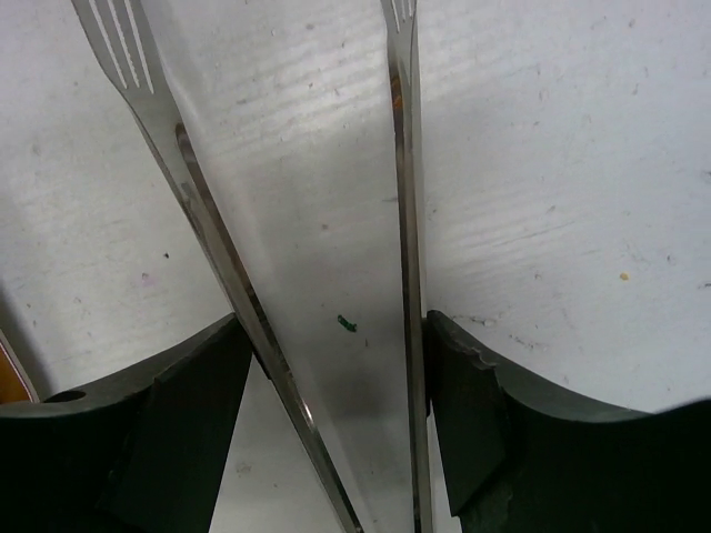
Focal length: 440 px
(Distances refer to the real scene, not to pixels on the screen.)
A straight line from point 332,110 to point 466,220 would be 2 inches long.
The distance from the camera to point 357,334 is 6 inches.
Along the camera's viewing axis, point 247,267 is 6 inches out.
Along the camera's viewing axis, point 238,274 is 6 inches out.
